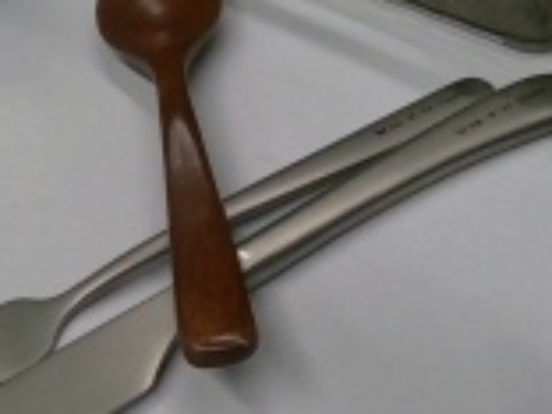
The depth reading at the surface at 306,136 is 216 millimeters.
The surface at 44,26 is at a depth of 276 millimeters.
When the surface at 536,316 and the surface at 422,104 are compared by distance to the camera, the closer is the surface at 536,316.
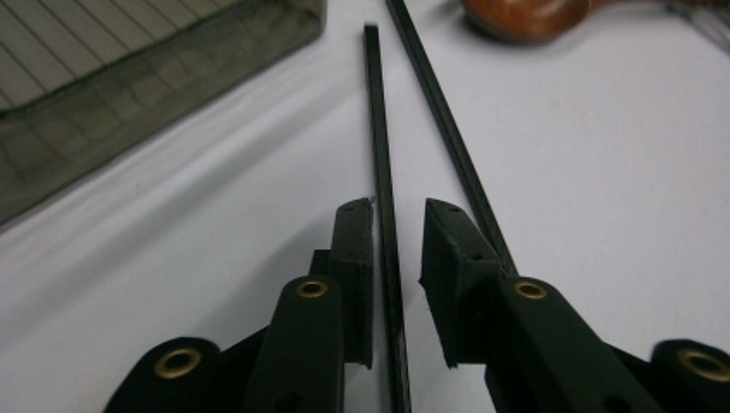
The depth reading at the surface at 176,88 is 123 millimeters.
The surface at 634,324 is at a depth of 126 millimeters.
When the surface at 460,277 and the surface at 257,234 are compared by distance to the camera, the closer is the surface at 460,277.
